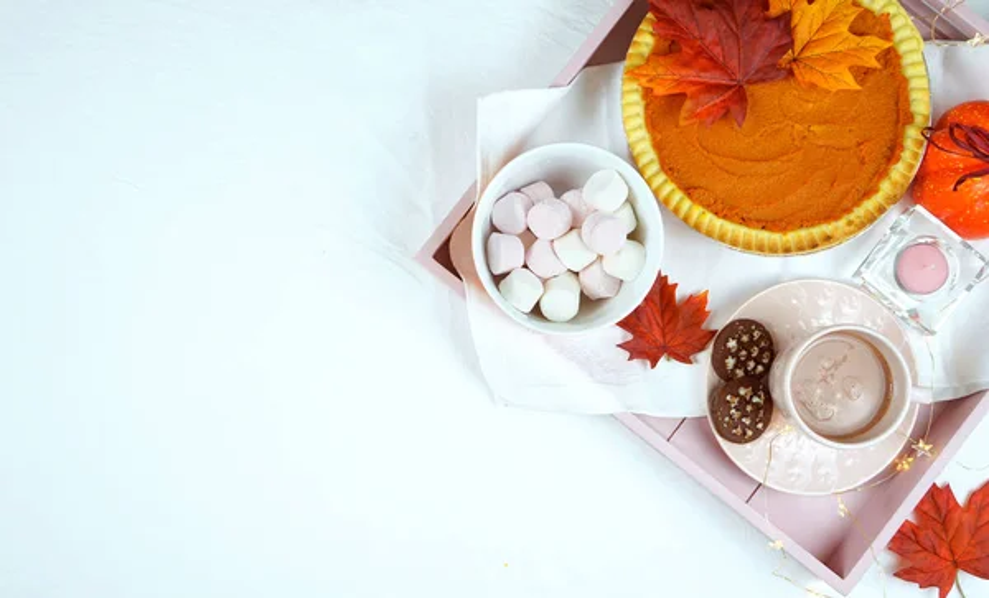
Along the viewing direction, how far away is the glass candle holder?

41.8 inches

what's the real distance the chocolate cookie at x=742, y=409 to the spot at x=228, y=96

18.6 inches

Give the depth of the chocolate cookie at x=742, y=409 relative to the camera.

41.0 inches

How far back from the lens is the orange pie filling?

40.1 inches

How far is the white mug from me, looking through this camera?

41.3 inches

